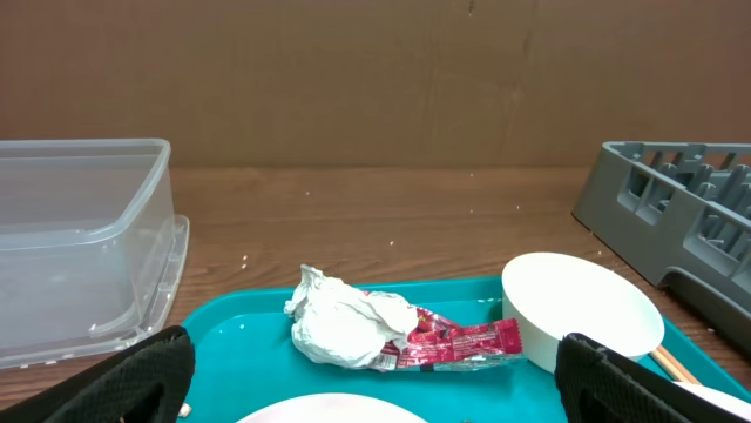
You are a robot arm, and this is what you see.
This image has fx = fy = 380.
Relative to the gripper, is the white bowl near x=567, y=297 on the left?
no
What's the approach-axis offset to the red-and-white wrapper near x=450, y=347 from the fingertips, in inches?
around 5.4 inches
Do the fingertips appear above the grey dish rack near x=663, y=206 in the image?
no
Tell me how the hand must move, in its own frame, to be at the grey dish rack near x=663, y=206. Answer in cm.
30.8 centimetres to the right / 10.0 centimetres down / 29.8 centimetres forward
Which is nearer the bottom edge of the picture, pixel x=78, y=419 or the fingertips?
pixel x=78, y=419
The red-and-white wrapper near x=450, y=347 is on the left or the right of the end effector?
right
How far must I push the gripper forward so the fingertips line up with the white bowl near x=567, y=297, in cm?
around 18.0 centimetres
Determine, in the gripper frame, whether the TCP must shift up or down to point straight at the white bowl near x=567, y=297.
down
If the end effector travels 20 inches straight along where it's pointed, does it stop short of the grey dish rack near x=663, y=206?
no
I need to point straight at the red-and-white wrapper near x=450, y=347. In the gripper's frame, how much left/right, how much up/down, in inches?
2.1 inches to the right / 5.5 inches down
